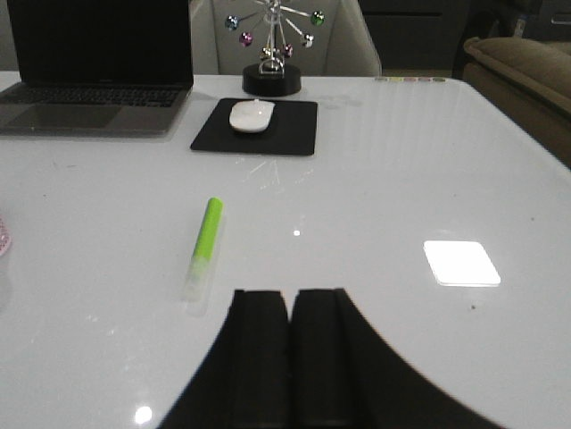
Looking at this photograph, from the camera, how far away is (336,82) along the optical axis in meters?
0.845

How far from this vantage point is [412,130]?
2.145 ft

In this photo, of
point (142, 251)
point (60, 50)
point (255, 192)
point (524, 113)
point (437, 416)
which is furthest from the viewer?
point (524, 113)

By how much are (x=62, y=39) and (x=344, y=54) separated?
1.787 ft

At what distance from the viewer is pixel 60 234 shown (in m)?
0.417

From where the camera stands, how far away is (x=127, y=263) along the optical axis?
38.2 cm

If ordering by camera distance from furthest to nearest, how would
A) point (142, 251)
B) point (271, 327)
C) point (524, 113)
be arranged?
point (524, 113), point (142, 251), point (271, 327)

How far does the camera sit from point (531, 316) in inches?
13.23

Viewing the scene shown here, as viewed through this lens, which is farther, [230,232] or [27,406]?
[230,232]

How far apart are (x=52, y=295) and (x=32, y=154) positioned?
0.940ft

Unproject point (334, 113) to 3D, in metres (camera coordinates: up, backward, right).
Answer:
(0.147, -0.711, 0.083)

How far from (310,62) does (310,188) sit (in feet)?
1.905

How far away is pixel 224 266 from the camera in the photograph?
38.0 centimetres

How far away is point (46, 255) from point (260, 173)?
240 millimetres

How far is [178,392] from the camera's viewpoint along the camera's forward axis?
276 mm

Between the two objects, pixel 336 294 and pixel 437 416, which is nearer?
pixel 437 416

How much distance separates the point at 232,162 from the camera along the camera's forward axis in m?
0.554

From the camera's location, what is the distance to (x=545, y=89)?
1.189m

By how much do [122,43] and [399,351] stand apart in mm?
684

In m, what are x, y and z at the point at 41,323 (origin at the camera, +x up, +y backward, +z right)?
(-0.087, -0.323, -0.176)

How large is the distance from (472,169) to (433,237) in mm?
170

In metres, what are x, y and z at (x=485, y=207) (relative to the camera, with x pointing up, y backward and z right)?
(-0.004, -0.469, 0.215)

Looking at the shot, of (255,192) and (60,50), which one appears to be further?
(60,50)
